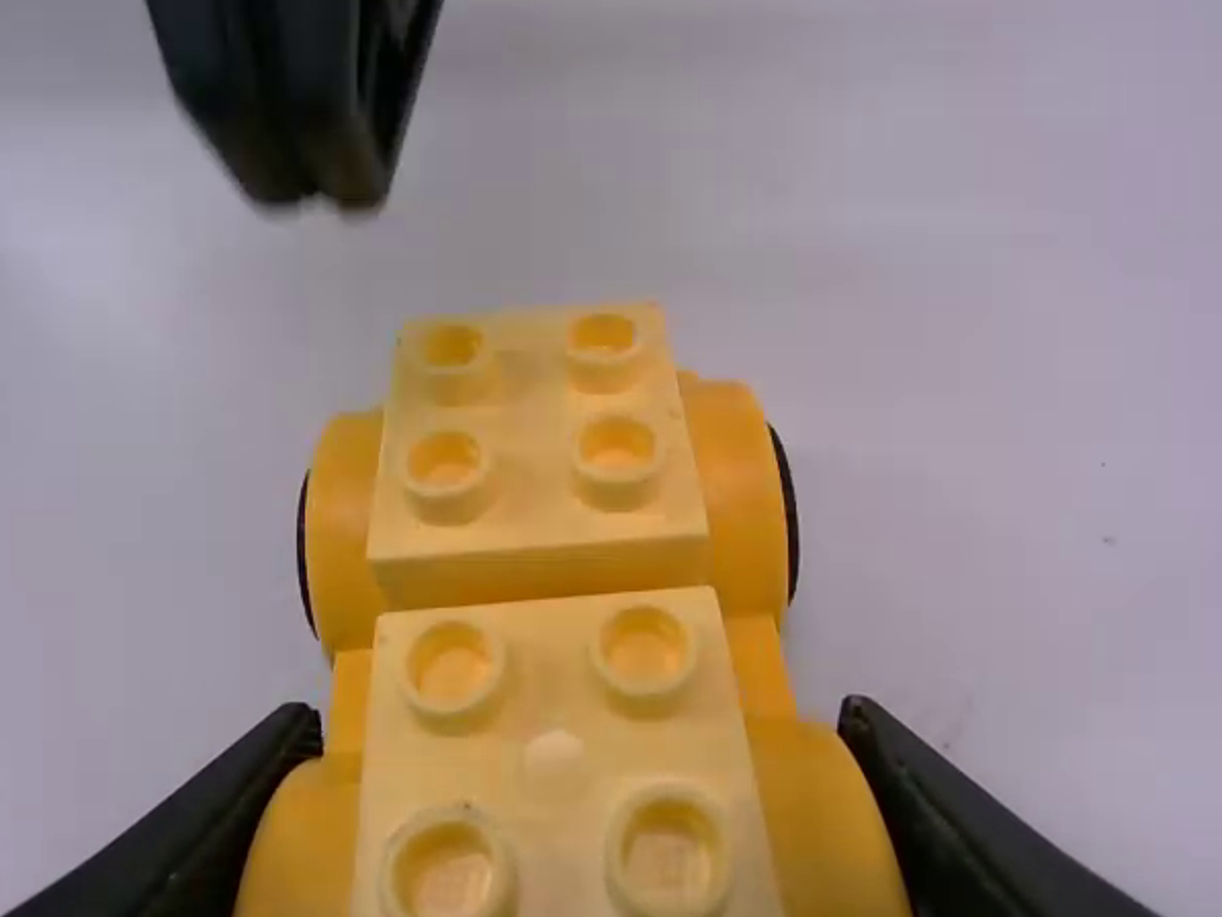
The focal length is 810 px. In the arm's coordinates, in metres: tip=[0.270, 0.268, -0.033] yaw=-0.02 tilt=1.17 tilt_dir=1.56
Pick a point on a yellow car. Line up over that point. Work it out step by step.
Yellow car: pixel (557, 754)
Where the gripper would land: (575, 747)
Offset right in the picture ≈ -0.001 m
Offset up in the picture ≈ -0.012 m
Picture right, in the arm's axes = (cos(yaw), sin(yaw)) = (cos(-0.02), sin(-0.02)) = (1.000, -0.020)
Picture up, in the arm's axes = (-sin(yaw), cos(yaw)) = (0.020, 1.000)
Move = offset right × picture right + offset up × picture up = -0.001 × (1.000, -0.020) + (-0.012) × (0.020, 1.000) = (-0.001, -0.012) m
Target = tip + move = (0.270, 0.268) + (-0.001, -0.012) = (0.269, 0.256) m
Length of the move = √((-0.001)² + (-0.012)²) = 0.012 m
Lined up to begin with (within 0.02 m)? 0.012 < 0.02, so yes
